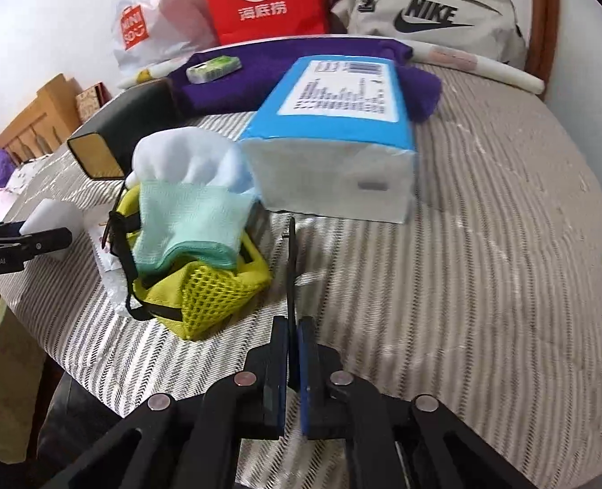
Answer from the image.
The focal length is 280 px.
**Question:** What's the depth to the thin black strap at pixel (292,262) in centimetres?
**Answer:** Somewhere near 15.1 centimeters.

**Question:** Which object, the point at (321,391) or the point at (297,279), has more distance to the camera?
**Answer:** Farther: the point at (297,279)

**Question:** Compute the depth of the point at (360,411) in camera coordinates. Measure in centimetres.
**Answer:** Estimated at 6.1 centimeters.

**Question:** Need depth of the point at (192,410) from the camera. Measure in centimetres.
**Answer:** I'd estimate 6.5 centimeters.

